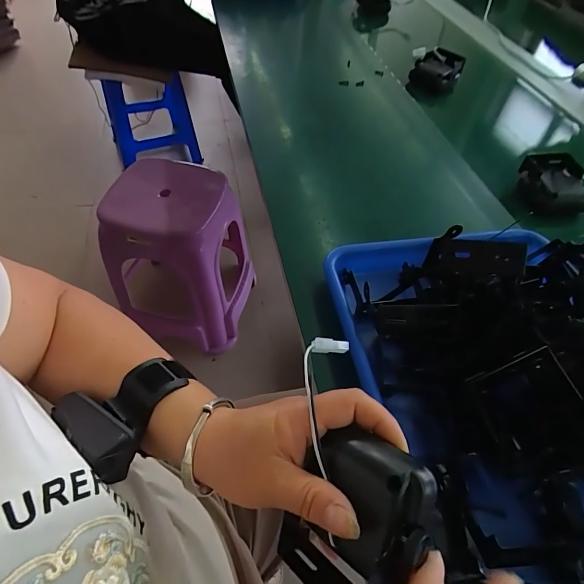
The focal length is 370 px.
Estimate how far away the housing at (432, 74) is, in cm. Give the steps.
Edges: (441, 47), (418, 100)
True span ≈ 10.3 cm
Span in pixels = √((441 − 418)² + (100 − 47)²) = 58 px
Depth = focal length × true span / span in pixels = 370 × 10.3 / 58 = 65.7 cm
